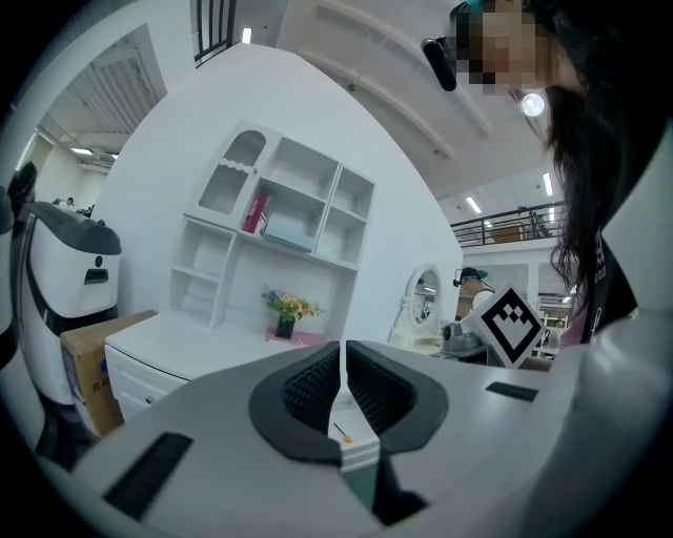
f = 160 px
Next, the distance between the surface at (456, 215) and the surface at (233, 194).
6.593 metres
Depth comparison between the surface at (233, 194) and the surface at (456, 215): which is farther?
the surface at (456, 215)
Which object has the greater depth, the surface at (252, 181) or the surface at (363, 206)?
the surface at (363, 206)
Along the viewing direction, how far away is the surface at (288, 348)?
0.749 metres
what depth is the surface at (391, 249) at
1.402 metres
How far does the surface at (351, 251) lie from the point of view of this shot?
1.077 metres
